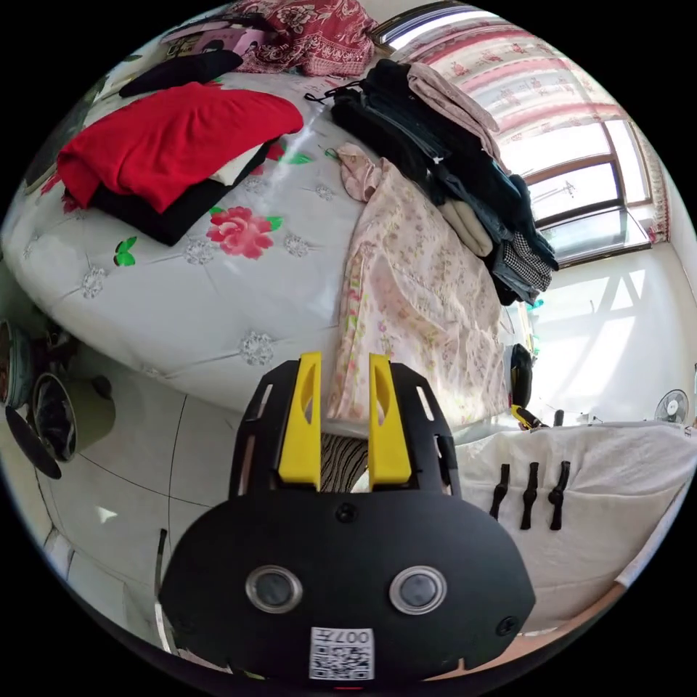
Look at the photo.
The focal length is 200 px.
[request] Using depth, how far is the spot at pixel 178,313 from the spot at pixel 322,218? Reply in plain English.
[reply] The 3D distance between the spot at pixel 178,313 and the spot at pixel 322,218 comes to 0.229m.
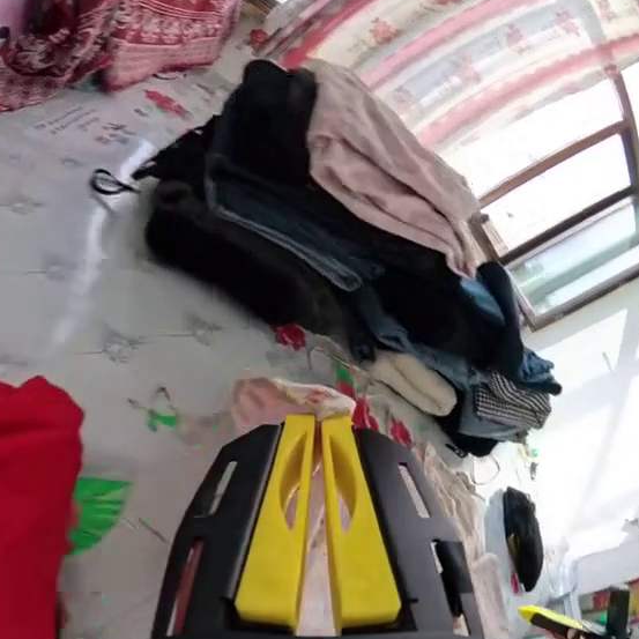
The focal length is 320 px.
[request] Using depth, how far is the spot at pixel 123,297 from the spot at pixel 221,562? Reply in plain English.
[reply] The 3D distance between the spot at pixel 123,297 and the spot at pixel 221,562 comes to 0.352m.
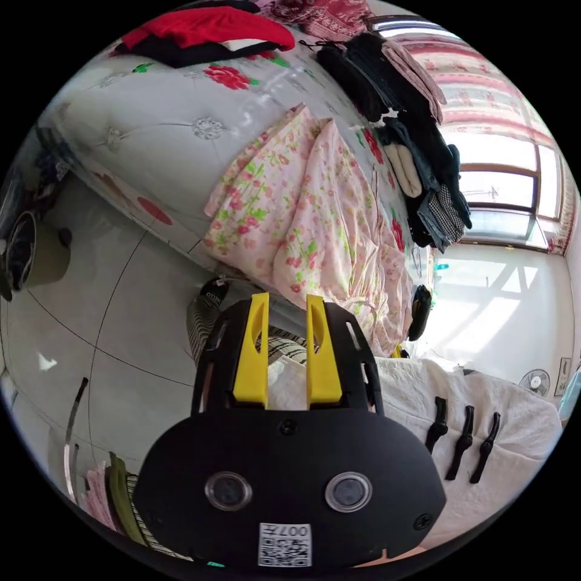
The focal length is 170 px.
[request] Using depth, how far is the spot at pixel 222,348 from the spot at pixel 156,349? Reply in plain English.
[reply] The 3D distance between the spot at pixel 222,348 and the spot at pixel 156,349 comes to 0.955m.
